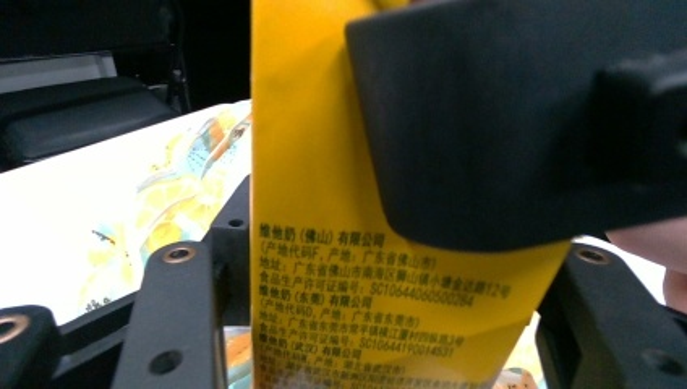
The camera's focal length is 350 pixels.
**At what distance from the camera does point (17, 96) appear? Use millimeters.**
That's 931mm.

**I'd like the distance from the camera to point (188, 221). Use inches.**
Roughly 8.2in from the viewpoint.

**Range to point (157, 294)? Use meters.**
Point (157, 294) sits about 0.071m away.

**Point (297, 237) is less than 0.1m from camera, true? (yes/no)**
yes

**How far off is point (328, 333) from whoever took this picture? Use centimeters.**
Point (328, 333) sits about 7.9cm away.

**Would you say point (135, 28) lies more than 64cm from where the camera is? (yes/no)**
yes

